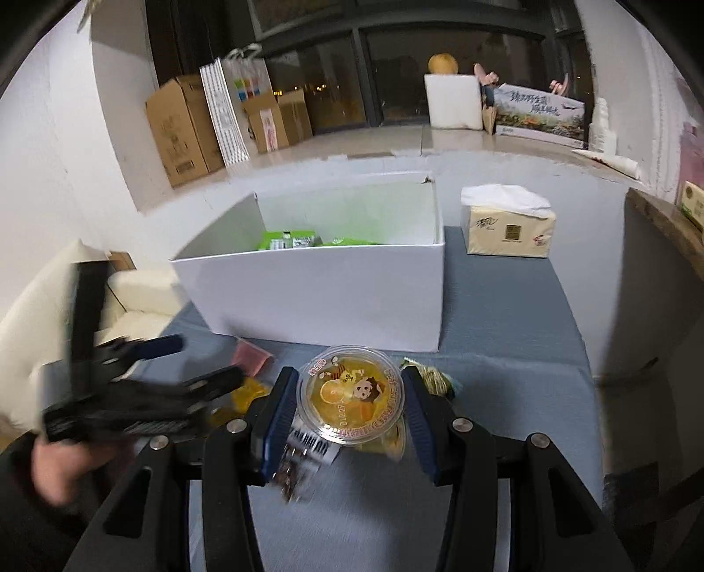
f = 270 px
**Question:** Can you see whether the point at (167,341) or the point at (305,468) is farther from the camera?
**Answer:** Looks like the point at (167,341).

**Question:** Give an estimate of the distance between the point at (192,178) and the point at (349,472). In millimeters, please. A rough figure will do.
**Answer:** I'd say 985 millimetres.

**Question:** Say the depth of the point at (122,292). In millimeters, please. A rough figure will do.
**Answer:** It's about 916 millimetres away.

